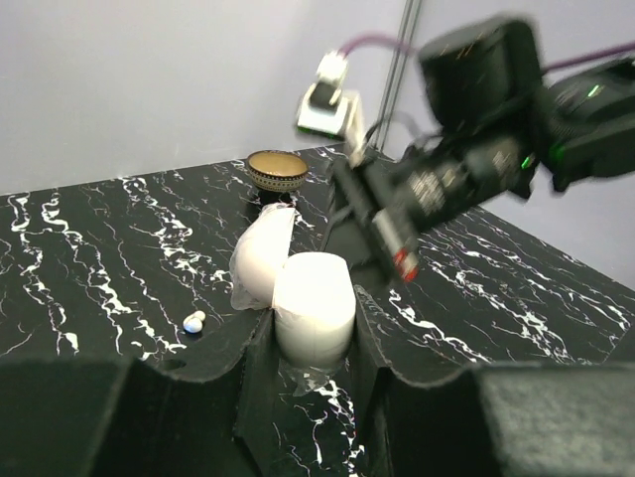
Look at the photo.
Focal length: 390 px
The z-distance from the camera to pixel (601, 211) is 71.7 centimeters.
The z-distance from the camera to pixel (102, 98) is 60.3 centimeters.
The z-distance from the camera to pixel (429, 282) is 57.7 centimeters.
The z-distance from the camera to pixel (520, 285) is 60.8 centimeters.
